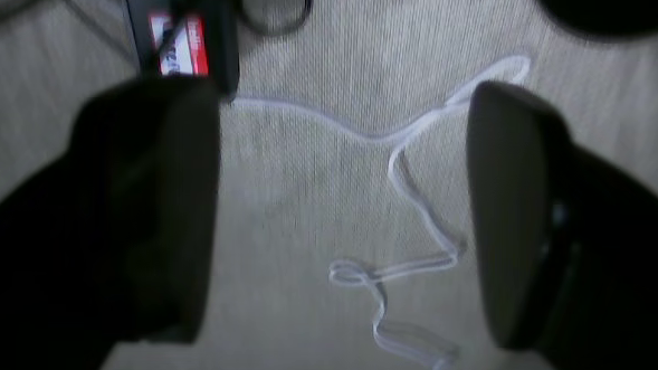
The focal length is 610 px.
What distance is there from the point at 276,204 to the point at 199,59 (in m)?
0.348

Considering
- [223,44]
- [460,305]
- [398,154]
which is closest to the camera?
[223,44]

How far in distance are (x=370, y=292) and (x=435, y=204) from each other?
25.6 cm

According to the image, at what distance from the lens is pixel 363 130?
2.550 ft

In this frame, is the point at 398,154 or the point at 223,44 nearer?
the point at 223,44

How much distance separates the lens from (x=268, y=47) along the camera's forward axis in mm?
684

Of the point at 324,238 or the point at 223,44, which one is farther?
the point at 324,238

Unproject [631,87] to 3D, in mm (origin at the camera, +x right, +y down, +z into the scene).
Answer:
(357, -115, 717)

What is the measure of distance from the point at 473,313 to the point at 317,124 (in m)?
0.557

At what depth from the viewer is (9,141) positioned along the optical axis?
0.816m

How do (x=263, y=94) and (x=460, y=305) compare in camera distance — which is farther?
(x=460, y=305)

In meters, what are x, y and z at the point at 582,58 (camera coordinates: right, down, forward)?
(0.285, -0.142, 0.684)

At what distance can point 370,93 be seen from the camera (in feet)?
2.400

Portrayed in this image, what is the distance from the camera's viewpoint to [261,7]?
0.646 meters

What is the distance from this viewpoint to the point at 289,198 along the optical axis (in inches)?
34.66

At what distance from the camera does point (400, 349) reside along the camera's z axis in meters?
1.243

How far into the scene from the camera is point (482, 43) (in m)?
0.672

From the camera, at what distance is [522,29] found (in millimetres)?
657

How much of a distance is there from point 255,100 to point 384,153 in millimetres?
187

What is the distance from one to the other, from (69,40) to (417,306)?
2.413ft

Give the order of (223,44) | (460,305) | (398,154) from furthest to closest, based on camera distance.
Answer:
(460,305), (398,154), (223,44)

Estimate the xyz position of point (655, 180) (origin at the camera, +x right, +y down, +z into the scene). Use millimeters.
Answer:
(447, -6, 833)

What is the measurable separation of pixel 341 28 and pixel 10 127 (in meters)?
0.458
